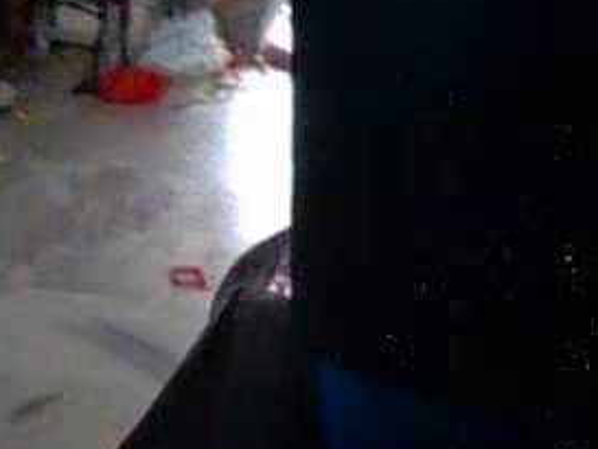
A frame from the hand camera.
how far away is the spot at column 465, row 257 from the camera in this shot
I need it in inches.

In this image, the depth of the spot at column 465, row 257 is roughly 2.3 inches.

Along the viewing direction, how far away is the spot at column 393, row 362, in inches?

From the lens, the spot at column 393, row 362 is about 2.4 inches away.

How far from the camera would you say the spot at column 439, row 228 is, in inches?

The camera depth at the spot at column 439, row 228 is 2.3 inches.

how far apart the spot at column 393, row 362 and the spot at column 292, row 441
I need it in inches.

The spot at column 393, row 362 and the spot at column 292, row 441 are 0.4 inches apart.

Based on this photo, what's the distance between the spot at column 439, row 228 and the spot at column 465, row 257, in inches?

The distance separating the spot at column 439, row 228 and the spot at column 465, row 257 is roughly 0.1 inches.

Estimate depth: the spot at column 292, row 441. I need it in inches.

The photo places the spot at column 292, row 441 at a depth of 2.5 inches.

